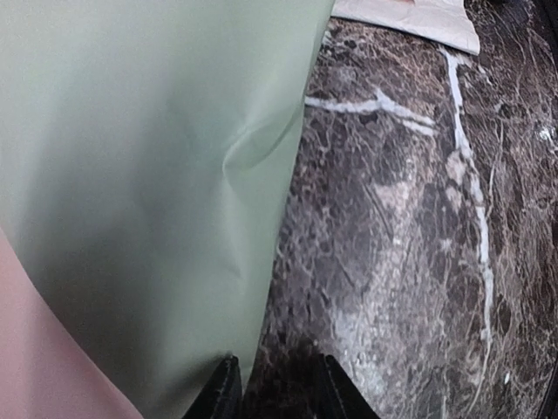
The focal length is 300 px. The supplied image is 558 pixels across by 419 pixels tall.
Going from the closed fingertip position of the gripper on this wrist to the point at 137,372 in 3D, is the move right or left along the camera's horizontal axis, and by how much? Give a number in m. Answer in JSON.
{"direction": "left", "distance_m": 0.053}

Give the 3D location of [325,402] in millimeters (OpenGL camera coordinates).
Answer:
(17, -61, -81)

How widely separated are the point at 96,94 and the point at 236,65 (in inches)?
2.42

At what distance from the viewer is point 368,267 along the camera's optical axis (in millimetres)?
104

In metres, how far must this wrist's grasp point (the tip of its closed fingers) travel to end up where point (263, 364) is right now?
0.008

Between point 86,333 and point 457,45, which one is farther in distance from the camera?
point 457,45

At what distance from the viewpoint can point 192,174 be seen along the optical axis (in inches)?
4.08

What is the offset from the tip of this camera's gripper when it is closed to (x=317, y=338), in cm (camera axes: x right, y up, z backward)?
(1.4, 0.8, -0.8)

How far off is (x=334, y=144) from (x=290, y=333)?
0.072 meters

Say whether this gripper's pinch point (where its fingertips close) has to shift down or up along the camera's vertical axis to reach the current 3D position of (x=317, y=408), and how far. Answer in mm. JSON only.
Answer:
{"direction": "down", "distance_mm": 21}

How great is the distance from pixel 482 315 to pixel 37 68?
0.781 ft

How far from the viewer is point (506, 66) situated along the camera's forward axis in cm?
12.3

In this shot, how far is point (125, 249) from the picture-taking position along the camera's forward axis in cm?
9.8

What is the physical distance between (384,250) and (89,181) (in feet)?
0.379

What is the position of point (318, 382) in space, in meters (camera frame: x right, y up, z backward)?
(0.017, -0.062, -0.095)

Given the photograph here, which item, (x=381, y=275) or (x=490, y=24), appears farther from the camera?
(x=490, y=24)

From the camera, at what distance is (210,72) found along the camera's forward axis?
109 millimetres

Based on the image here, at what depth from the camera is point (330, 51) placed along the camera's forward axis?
0.393ft

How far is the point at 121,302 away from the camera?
0.095 metres

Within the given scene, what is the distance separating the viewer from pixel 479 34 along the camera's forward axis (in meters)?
0.126

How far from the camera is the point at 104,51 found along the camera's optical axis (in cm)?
10.8

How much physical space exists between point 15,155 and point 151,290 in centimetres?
9.3

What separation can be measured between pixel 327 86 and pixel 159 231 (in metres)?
0.088

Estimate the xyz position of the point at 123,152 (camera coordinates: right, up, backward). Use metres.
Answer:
(-0.056, 0.022, -0.103)

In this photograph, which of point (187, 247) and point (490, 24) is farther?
point (490, 24)
